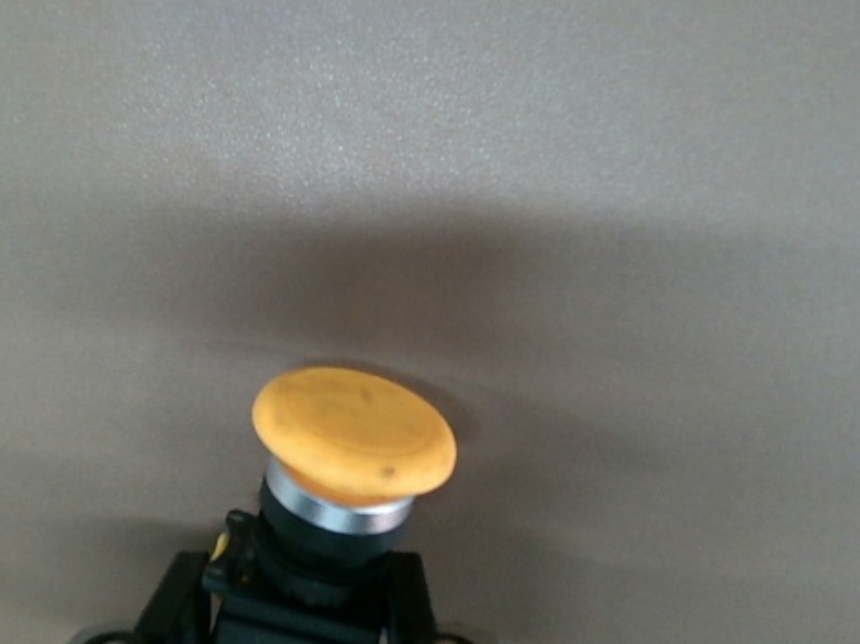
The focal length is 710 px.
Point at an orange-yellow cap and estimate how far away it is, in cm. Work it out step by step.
Pixel: (353, 435)
Endpoints: (258, 436), (451, 436)
Apparent size = 451 - 258 = 193 px
Actual size ≈ 3.8 cm
Depth = focal length · actual size / apparent size = 710 · 3.8 / 193 = 14.0 cm
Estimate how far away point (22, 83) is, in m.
0.157
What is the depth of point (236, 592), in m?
0.138
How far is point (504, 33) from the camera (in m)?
0.145
